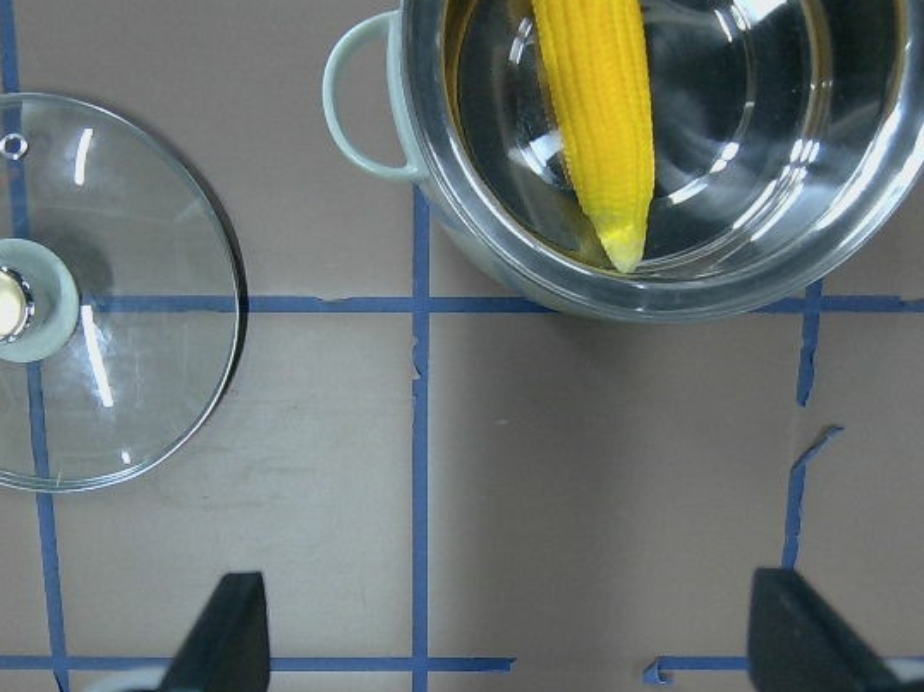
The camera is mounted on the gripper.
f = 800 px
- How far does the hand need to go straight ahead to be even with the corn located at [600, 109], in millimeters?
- 251 mm
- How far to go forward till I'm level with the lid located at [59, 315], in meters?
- 0.301 m
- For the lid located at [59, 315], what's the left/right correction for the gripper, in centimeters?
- 23.9 cm left
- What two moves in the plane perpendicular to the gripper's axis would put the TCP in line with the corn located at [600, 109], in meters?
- 0.054 m right, 0.126 m up
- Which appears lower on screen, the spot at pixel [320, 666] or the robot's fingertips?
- the spot at pixel [320, 666]
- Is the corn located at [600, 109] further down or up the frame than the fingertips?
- up
